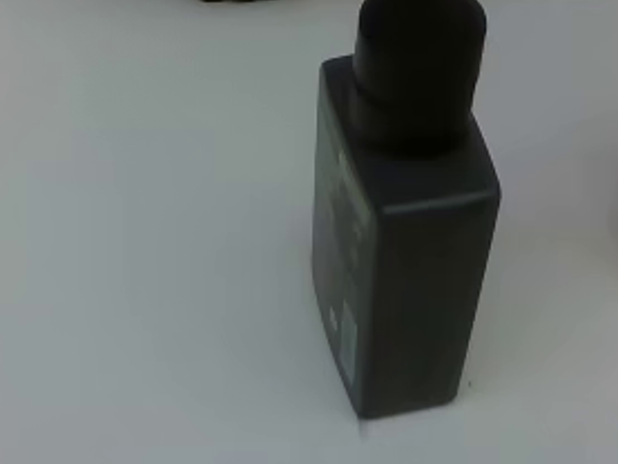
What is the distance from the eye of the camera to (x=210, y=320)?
0.455 meters

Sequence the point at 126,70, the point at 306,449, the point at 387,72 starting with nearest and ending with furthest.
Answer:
the point at 387,72
the point at 306,449
the point at 126,70

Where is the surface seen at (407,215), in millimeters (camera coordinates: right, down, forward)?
(25, -4, 352)

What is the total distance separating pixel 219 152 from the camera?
0.505 metres

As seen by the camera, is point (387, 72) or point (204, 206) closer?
point (387, 72)

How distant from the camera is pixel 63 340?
1.467ft

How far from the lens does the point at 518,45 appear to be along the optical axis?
1.798ft

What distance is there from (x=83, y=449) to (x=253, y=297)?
80 mm

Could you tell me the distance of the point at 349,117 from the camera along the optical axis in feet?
1.213

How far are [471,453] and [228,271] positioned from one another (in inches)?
4.14

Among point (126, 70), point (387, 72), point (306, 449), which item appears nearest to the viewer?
point (387, 72)

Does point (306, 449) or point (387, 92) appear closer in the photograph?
point (387, 92)

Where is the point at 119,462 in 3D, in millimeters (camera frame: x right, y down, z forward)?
(-59, 72, 417)

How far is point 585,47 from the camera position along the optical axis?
54.8 cm

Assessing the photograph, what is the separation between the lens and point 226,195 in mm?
491

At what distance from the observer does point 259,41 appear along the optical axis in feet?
1.790

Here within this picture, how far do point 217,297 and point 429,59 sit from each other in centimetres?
15.4

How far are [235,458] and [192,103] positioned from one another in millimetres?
159

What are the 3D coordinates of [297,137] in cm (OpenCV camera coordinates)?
(-0.4, -3.6, 51.2)

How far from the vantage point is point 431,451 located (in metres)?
0.425

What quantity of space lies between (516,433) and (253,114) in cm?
16.4

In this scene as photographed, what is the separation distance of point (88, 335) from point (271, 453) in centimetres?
7.6

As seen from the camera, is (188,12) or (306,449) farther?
(188,12)
